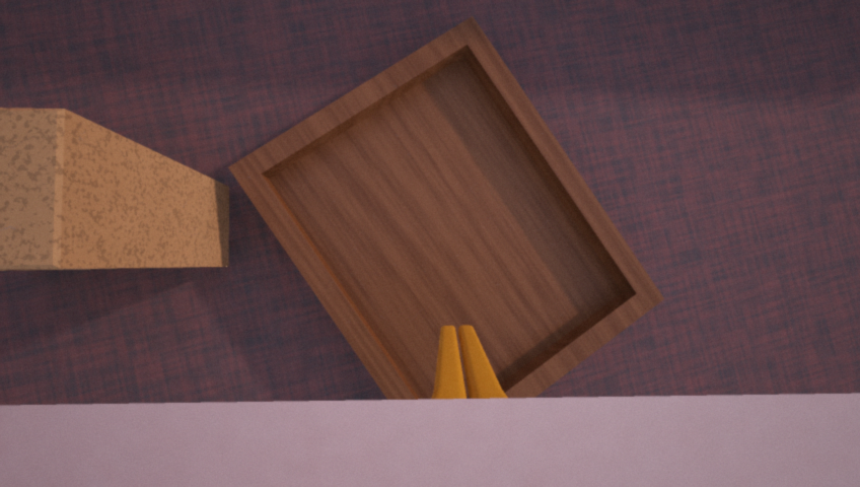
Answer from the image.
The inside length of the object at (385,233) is 118 millimetres.
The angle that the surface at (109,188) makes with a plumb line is 0 deg.
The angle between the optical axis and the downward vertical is 6 deg.
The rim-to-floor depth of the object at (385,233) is 9 millimetres.
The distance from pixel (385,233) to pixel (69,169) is 95 millimetres.
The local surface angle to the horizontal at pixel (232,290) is 0 deg.
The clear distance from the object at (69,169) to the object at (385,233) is 7 millimetres.
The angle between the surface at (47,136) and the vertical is 90 deg.
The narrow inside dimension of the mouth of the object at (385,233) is 93 millimetres.
